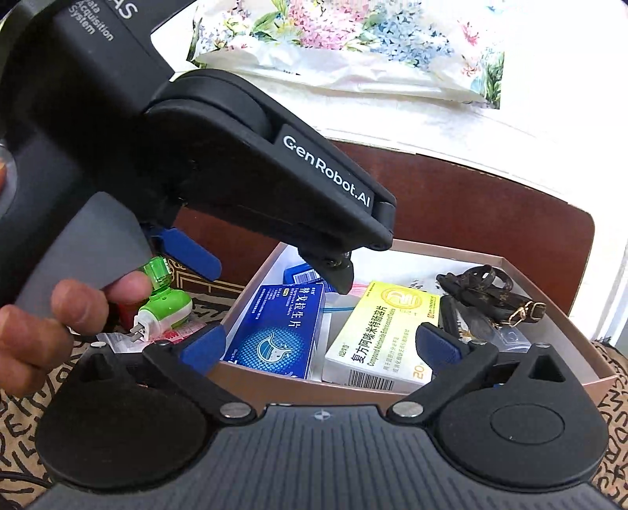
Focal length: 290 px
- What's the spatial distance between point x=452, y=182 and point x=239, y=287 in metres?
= 0.34
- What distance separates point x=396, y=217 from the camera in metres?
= 0.38
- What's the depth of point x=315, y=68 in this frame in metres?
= 0.34
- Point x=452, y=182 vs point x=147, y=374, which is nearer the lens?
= point x=147, y=374
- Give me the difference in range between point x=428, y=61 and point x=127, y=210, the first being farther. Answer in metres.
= 0.22
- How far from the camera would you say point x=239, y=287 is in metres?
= 0.43
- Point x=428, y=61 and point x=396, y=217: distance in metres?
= 0.22
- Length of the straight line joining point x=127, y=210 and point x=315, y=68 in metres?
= 0.35
